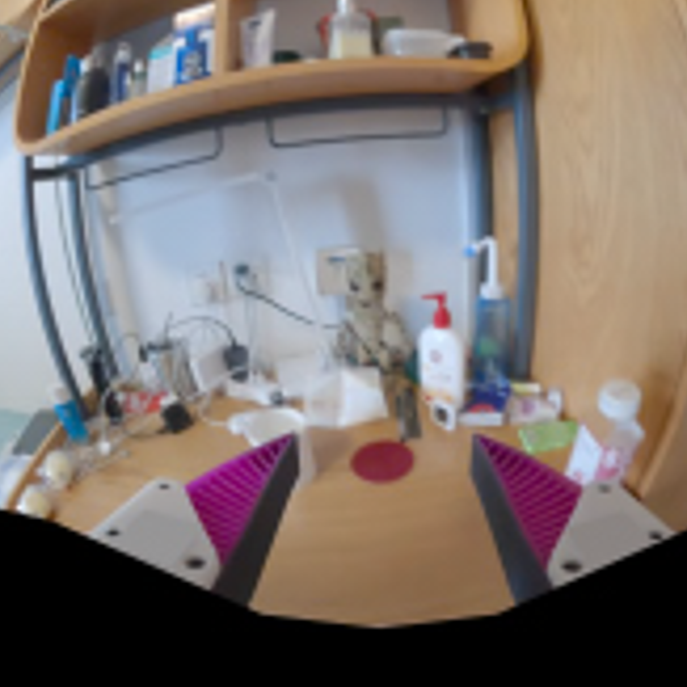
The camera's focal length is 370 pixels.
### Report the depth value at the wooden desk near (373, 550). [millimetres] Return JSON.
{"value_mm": 361}

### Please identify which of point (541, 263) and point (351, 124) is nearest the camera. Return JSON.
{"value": "point (541, 263)"}

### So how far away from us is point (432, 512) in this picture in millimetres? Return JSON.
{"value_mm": 400}

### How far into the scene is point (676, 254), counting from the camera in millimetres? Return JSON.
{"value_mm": 236}

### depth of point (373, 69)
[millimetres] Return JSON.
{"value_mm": 345}

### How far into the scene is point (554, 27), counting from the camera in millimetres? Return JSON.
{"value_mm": 283}

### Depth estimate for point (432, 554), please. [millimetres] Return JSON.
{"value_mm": 344}

